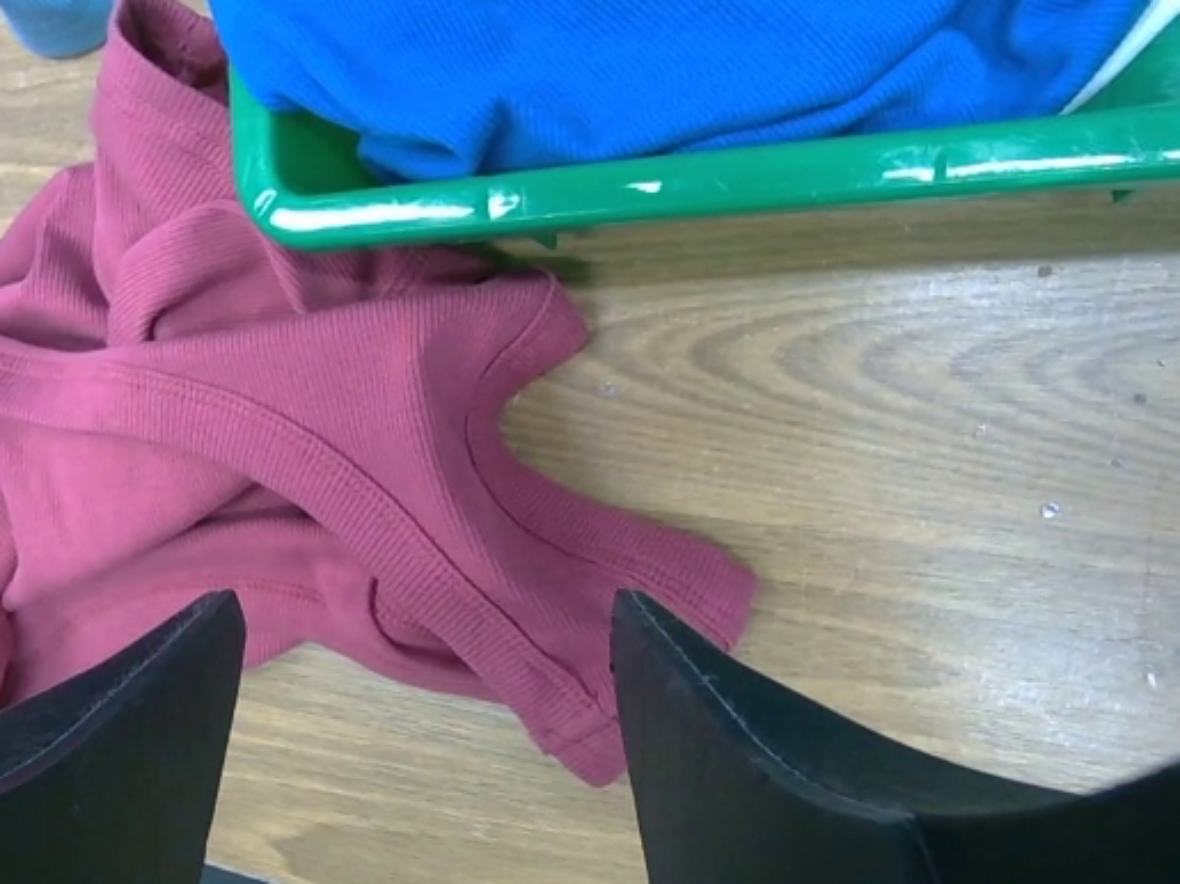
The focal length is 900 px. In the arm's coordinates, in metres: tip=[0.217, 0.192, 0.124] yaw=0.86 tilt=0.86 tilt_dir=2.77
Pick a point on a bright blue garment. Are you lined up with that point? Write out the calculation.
Bright blue garment: pixel (477, 56)
Going straight down, the gripper lands at: (560, 546)
Gap right in the image ≈ -0.007 m
Gap up in the image ≈ 0.109 m
Image right, in the arm's axes = (cos(yaw), sin(yaw)) = (cos(0.86), sin(0.86)) = (0.652, 0.758)
Image up, in the arm's axes = (-sin(yaw), cos(yaw)) = (-0.758, 0.652)
Move = gap right · image right + gap up · image up = -0.007 · (0.652, 0.758) + 0.109 · (-0.758, 0.652) = (-0.087, 0.066) m
Target = tip + move = (0.217, 0.192) + (-0.087, 0.066) = (0.130, 0.258) m
Distance to move = √((-0.087)² + 0.066²) = 0.109 m
Lined up (within 0.02 m)? 0.109 ≥ 0.02, so no
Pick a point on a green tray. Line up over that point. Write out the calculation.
Green tray: pixel (308, 193)
Going straight down, the gripper lands at: (560, 546)
Gap right in the image ≈ -0.050 m
Gap up in the image ≈ 0.086 m
Image right, in the arm's axes = (cos(yaw), sin(yaw)) = (cos(0.86), sin(0.86)) = (0.652, 0.758)
Image up, in the arm's axes = (-sin(yaw), cos(yaw)) = (-0.758, 0.652)
Move = gap right · image right + gap up · image up = -0.050 · (0.652, 0.758) + 0.086 · (-0.758, 0.652) = (-0.098, 0.018) m
Target = tip + move = (0.217, 0.192) + (-0.098, 0.018) = (0.119, 0.210) m
Distance to move = √((-0.098)² + 0.018²) = 0.100 m
Lined up already (within 0.02 m)? 0.100 ≥ 0.02, so no
